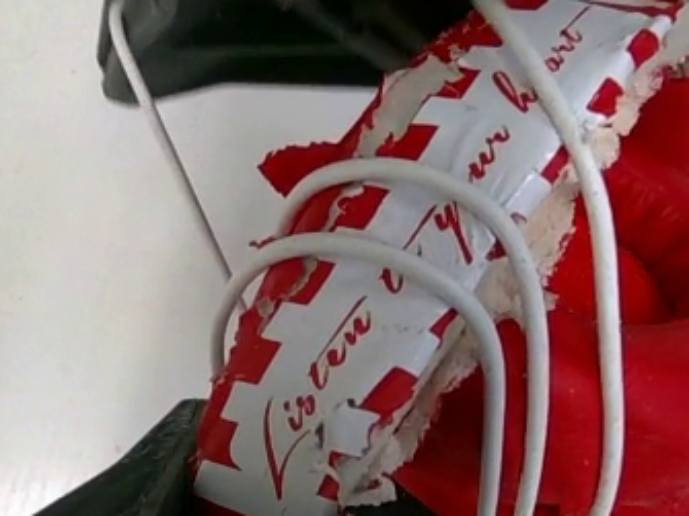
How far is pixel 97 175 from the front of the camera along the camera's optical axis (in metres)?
0.37

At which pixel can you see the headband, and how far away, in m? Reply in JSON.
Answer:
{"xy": [430, 323], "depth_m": 0.108}

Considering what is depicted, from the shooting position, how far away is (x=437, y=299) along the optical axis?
110 millimetres

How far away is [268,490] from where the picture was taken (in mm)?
106

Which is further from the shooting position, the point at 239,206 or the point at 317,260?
the point at 239,206

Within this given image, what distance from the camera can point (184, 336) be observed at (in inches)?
14.28

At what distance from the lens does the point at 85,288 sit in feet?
1.17

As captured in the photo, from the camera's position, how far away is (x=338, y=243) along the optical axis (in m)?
0.11

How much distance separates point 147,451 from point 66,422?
0.24 meters

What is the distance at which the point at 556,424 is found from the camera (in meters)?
0.13

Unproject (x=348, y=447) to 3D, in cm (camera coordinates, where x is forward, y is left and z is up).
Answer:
(10.3, 0.0, -2.5)

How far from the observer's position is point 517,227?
115 millimetres

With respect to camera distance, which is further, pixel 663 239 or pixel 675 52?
pixel 663 239

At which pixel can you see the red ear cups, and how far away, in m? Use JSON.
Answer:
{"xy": [687, 354], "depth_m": 0.138}

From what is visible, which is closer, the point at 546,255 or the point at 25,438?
the point at 546,255

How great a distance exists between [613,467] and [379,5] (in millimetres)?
81

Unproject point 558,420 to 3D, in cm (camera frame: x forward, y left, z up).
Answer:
(12.6, -3.3, -2.5)

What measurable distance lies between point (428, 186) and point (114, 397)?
0.878 ft

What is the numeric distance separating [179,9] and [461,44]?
6.3cm
